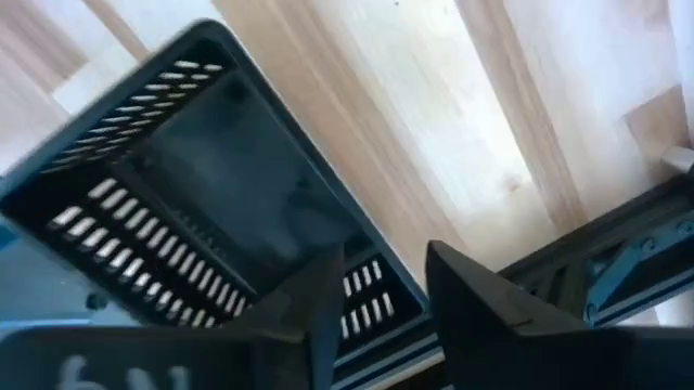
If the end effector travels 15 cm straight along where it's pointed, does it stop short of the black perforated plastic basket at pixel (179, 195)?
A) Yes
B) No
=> B) No
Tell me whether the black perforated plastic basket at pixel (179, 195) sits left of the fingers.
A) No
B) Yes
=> B) Yes
